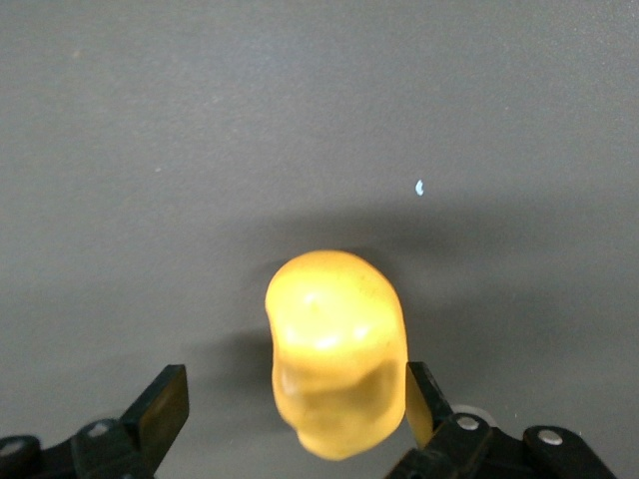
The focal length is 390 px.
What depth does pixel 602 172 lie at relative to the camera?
186 millimetres

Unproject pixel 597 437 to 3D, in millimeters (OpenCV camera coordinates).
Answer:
(151, 106, 210)

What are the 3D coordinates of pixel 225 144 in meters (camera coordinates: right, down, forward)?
(-0.046, -0.047, 0.182)

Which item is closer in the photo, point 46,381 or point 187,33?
point 187,33

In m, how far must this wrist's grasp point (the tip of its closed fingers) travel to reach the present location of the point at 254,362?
0.045

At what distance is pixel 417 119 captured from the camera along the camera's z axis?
0.181m

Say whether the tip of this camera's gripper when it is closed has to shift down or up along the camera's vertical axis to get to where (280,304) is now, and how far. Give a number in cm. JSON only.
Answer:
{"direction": "up", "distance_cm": 3.8}

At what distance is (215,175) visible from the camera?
0.185 m

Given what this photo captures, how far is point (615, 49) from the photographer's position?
0.177 metres

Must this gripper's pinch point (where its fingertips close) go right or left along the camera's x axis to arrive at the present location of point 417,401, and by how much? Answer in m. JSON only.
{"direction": "right", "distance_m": 0.043}

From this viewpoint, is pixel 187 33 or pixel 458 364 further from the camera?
pixel 458 364

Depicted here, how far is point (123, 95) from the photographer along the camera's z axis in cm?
17.8

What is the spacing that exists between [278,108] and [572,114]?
13.9cm

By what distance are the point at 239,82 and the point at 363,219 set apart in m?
0.086

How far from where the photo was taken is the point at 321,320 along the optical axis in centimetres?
14.4

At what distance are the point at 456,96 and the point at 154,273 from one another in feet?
0.556

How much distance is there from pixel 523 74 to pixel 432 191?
0.221 ft

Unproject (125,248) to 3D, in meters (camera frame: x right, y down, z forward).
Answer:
(-0.097, 0.003, 0.190)

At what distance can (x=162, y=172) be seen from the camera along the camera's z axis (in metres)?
0.184

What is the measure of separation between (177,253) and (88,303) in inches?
2.11

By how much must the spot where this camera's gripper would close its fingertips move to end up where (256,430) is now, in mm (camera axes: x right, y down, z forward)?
(-26, 39, 43)

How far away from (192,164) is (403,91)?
105 mm

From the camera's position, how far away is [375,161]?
0.605 feet

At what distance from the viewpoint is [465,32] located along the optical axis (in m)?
0.175

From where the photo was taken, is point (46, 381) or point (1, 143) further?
point (46, 381)
